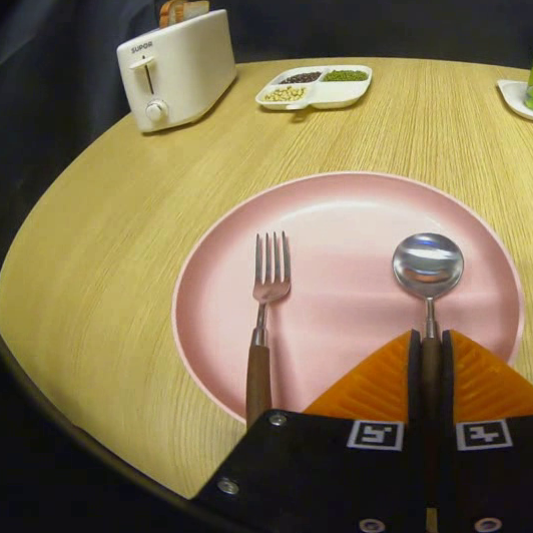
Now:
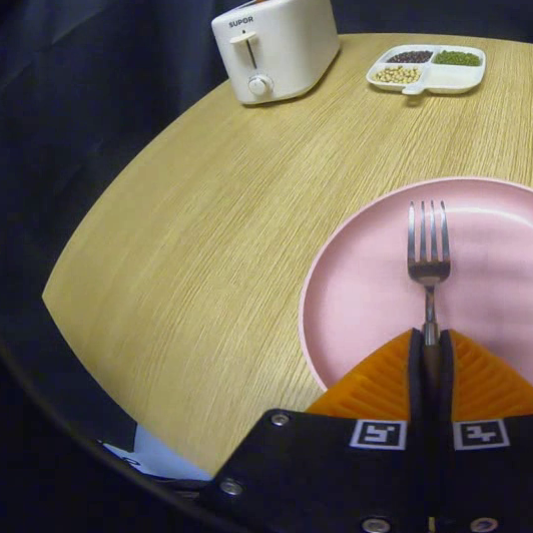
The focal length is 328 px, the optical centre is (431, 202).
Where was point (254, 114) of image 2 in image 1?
[152, 141]
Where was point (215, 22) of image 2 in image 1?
[120, 49]
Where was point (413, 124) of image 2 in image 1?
[296, 138]
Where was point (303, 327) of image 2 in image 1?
[178, 322]
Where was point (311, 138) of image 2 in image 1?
[200, 157]
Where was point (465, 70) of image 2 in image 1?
[350, 85]
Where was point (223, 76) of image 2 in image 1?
[127, 106]
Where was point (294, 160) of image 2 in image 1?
[183, 178]
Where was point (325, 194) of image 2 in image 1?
[208, 205]
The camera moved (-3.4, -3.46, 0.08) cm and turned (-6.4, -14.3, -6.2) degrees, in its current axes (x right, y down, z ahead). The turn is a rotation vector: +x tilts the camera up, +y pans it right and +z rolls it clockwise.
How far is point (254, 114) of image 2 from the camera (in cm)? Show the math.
Match in image 1: (152, 141)
Lens distortion: too large to triangulate
Depth ≈ 37.4 cm
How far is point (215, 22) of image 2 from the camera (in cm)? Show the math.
Match in image 1: (120, 49)
Lens distortion: too large to triangulate
Depth ≈ 28.1 cm
